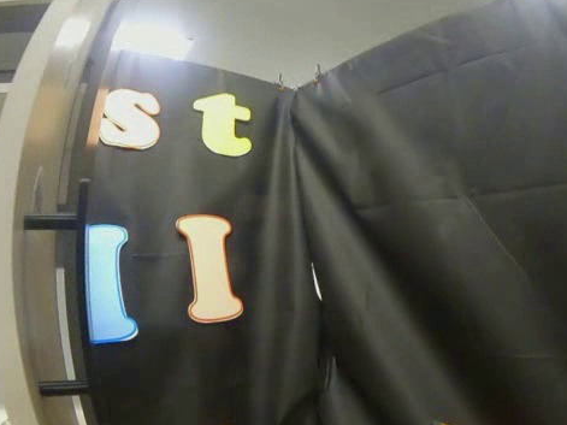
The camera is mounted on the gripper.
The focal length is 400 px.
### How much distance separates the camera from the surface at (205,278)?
Somewhere near 0.942 m.

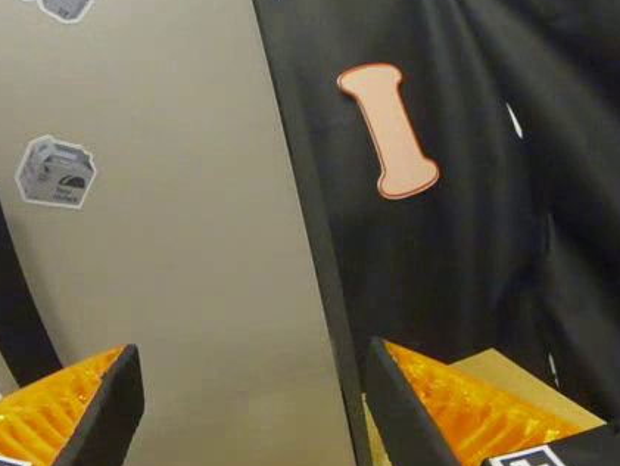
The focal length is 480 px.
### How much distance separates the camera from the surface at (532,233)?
Somewhere near 1.025 m.

